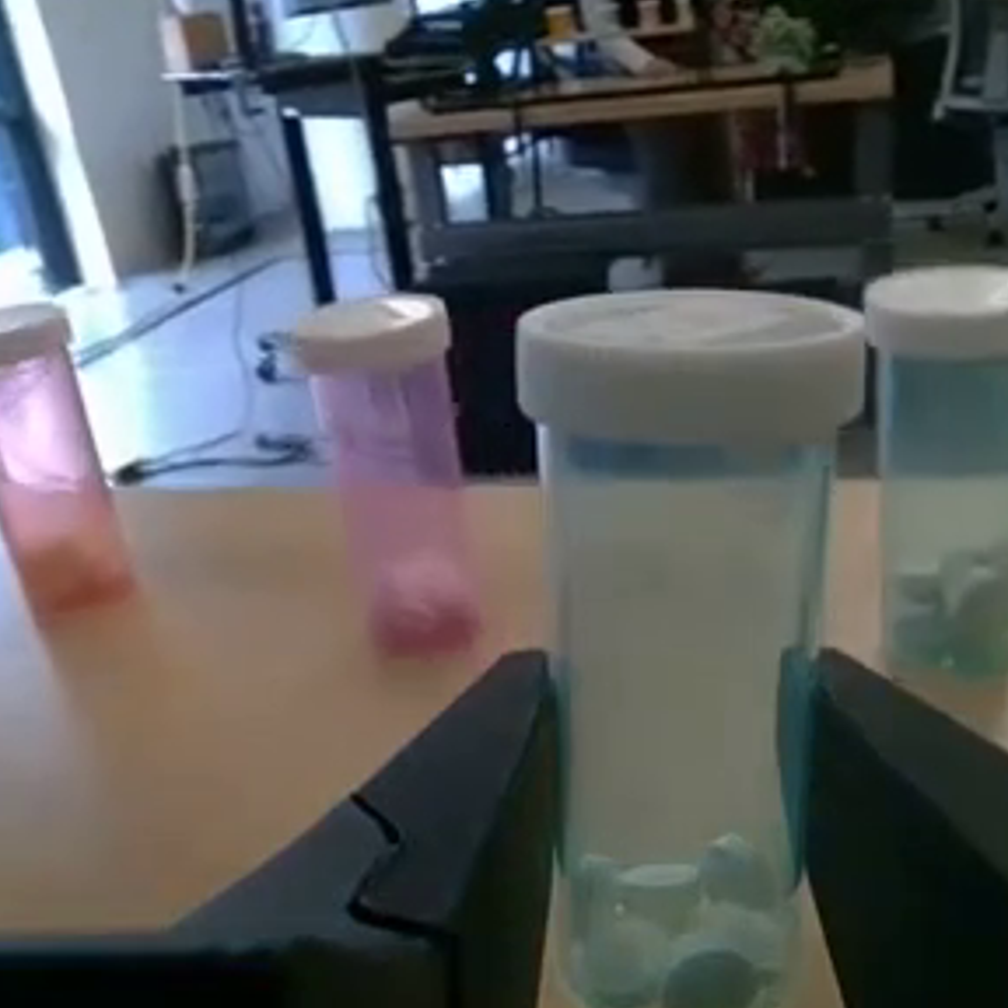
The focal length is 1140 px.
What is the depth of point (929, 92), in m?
3.942
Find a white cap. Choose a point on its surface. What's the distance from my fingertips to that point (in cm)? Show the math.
Where the fingertips would meet: at (688, 695), depth ≈ 10.9 cm
White cap: at (652, 365), depth ≈ 8.5 cm
Forward = object depth − fingertip depth = 8.5 − 10.9 = -2.4 cm
Right of the fingertips ≈ -0.5 cm
Down from the fingertips ≈ -2.9 cm
Straight-line distance = √(forward² + right² + down²) = √((-2.4)² + (-0.5)² + (-2.9)²) = 3.8 cm
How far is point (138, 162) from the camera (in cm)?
479.9
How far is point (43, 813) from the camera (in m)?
0.181
